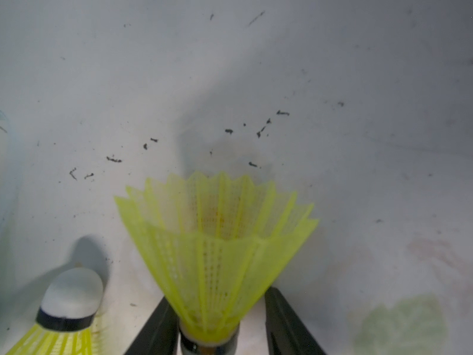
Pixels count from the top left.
Determine the vertical component, in the gripper camera image, of the shuttlecock @ (61, 334)'s offset from the gripper's pointing line.
Answer:
Estimate: 1.0in down.
how far left-right is the shuttlecock @ (61, 334) relative to the hand
Answer:
Something like 3.2in to the left.
